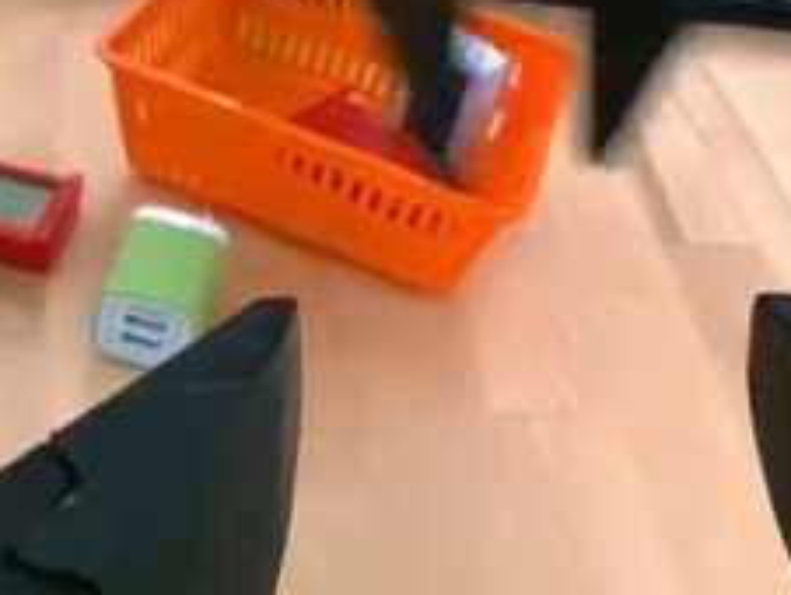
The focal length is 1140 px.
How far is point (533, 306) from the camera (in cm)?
41.5
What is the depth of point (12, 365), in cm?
33.8
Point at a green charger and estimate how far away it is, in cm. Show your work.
Location: (162, 285)
Edge pixels: (111, 275), (212, 304)
Apparent size = sqrt((212 - 111)^2 + (304 - 275)^2) = 105 px
Actual size: about 3.2 cm
Depth = focal length * actual size / apparent size = 1140 * 3.2 / 105 = 34.7 cm
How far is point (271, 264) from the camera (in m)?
0.397
